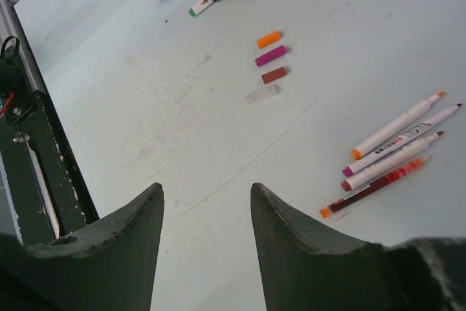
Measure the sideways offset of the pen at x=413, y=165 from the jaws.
Right 20.9 cm
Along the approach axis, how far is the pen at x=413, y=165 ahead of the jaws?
8.8 cm
